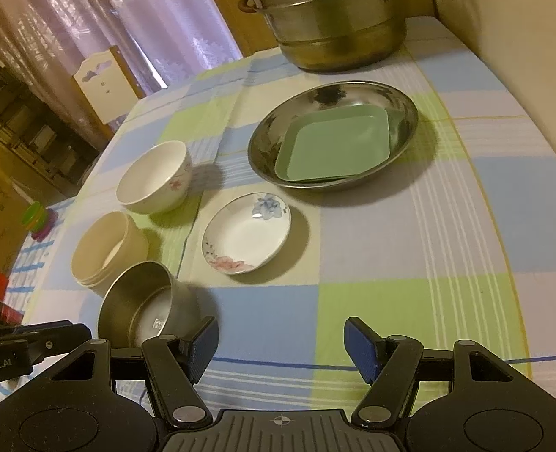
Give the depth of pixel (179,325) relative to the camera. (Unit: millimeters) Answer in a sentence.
It's roughly 275 mm from the lens.
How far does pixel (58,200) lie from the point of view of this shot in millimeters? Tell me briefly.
Looks like 1856 mm.
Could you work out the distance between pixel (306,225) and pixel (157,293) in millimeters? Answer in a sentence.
My estimate is 192 mm.
